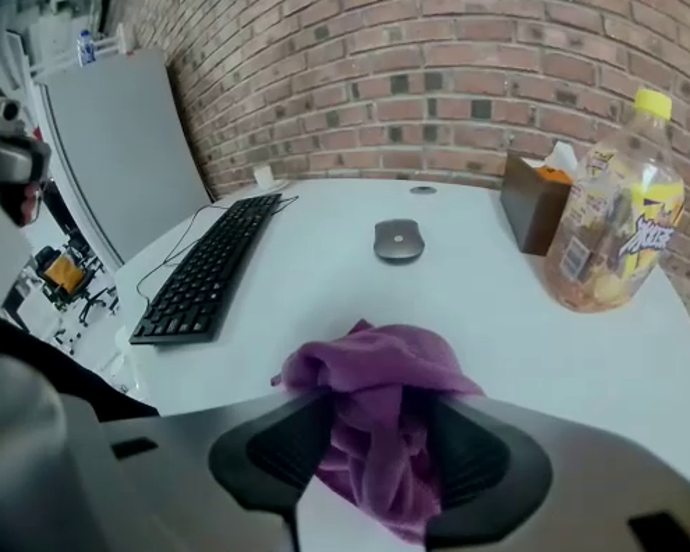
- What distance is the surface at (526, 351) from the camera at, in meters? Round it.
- Around 0.12 meters.
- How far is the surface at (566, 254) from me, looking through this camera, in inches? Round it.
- Around 5 inches.
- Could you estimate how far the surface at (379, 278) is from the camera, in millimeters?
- Around 226 millimeters.
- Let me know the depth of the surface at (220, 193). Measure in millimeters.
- Around 1014 millimeters.
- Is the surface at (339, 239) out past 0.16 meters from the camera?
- Yes.
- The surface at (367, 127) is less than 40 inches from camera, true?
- Yes.
